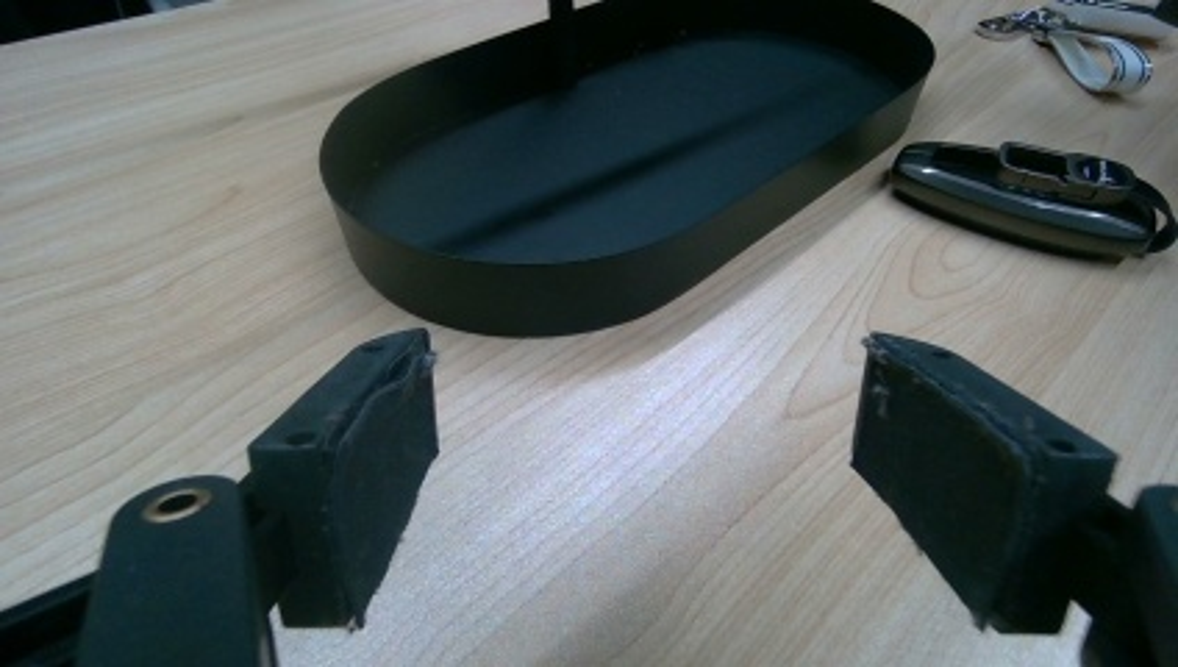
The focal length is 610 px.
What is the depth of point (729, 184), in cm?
25.0
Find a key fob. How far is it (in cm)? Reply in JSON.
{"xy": [1037, 198], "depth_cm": 21.8}
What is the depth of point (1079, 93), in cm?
30.9
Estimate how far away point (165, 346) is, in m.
0.187
